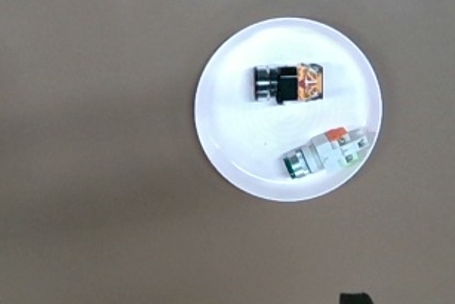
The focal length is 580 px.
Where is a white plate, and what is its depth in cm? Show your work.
Position in the image: (245, 135)
Opposite edges: (194, 109), (381, 109)
Size in pixels = 381 - 194 = 187 px
Actual size: about 18.5 cm
Depth = focal length * actual size / size in pixels = 580 * 18.5 / 187 = 57.4 cm
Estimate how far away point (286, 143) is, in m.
0.59
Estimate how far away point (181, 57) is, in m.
0.58
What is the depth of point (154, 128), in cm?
59.7
